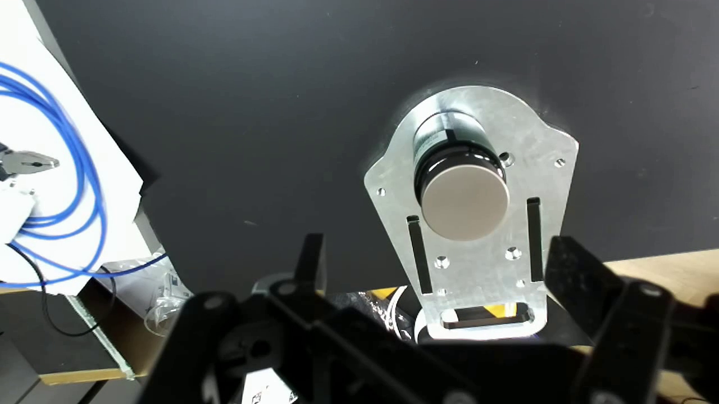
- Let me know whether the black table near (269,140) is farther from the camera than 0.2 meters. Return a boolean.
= true
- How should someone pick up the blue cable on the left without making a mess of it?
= Lift all its loops together so that they stay coiled and don't tangle.
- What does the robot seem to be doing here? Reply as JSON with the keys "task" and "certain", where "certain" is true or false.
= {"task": "positioning the gripper near a metal plate with a cylindrical part on it, perhaps to pick it up", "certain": false}
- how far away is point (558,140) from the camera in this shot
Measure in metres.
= 0.353
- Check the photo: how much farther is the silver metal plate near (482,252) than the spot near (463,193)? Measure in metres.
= 0.155
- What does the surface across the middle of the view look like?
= It's a dark, nearly black, smooth flat surface with a few small specks on it.
